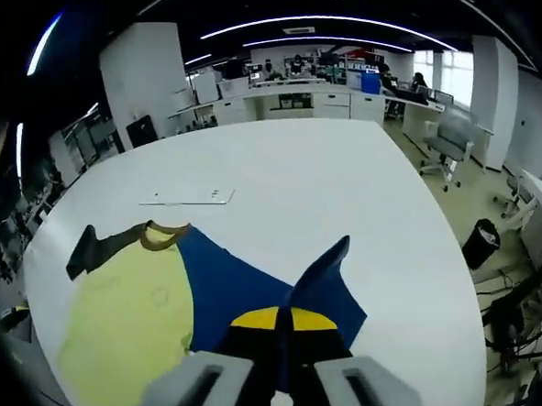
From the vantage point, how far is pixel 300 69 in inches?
172.10

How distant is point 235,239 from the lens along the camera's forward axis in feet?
1.00

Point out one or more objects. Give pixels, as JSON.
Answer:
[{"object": "blue sleeve", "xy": [320, 275]}]

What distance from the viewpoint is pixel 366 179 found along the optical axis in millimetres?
386

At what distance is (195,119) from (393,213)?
3.05 m

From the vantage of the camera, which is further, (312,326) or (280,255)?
(280,255)

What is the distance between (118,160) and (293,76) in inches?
187.24

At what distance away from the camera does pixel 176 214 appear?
14.93 inches

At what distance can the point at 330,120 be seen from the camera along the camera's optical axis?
0.73m

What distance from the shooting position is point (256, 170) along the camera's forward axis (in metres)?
0.46

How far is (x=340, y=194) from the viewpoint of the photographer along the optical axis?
1.167ft

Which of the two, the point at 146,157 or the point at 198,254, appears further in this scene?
the point at 146,157

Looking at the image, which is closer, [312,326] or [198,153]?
[312,326]

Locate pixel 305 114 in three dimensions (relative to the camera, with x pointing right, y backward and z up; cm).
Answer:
(70.4, -370.8, 187.4)

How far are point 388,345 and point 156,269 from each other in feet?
1.14

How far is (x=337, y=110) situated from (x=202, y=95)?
157.3 centimetres

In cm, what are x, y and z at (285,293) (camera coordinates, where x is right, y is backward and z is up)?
(1.8, -22.0, -11.2)

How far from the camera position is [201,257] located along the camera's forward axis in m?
0.28
